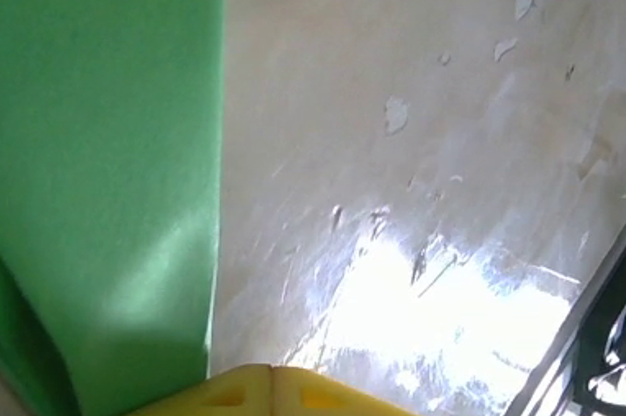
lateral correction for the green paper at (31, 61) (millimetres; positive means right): -21
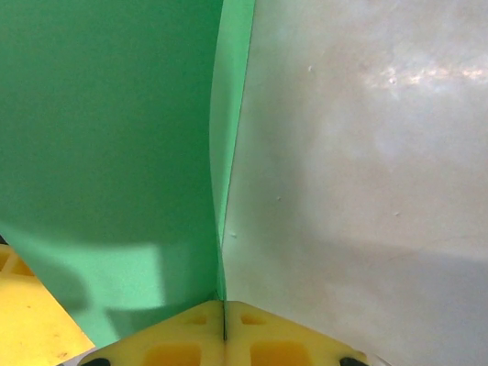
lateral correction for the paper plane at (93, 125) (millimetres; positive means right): -35
